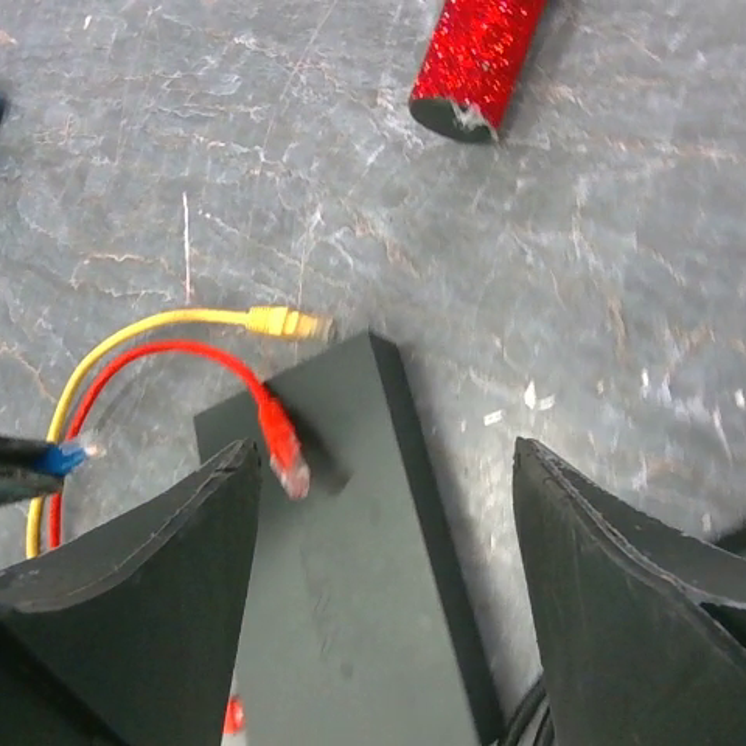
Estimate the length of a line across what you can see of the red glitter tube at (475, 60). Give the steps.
Actual span ≈ 3.9 cm
Edges: (429, 43), (520, 77)
Span in pixels = √((520 − 429)² + (77 − 43)²) = 97 px
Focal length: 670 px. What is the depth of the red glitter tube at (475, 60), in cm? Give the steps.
Distance = focal length × actual span / span in pixels = 670 × 3.9 / 97 = 26.9 cm
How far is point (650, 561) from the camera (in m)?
0.08
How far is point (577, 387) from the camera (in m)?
0.25
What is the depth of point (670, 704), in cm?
6.6
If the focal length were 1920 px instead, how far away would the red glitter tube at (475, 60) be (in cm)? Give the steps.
Distance = focal length × actual span / span in pixels = 1920 × 3.9 / 97 = 77.2 cm
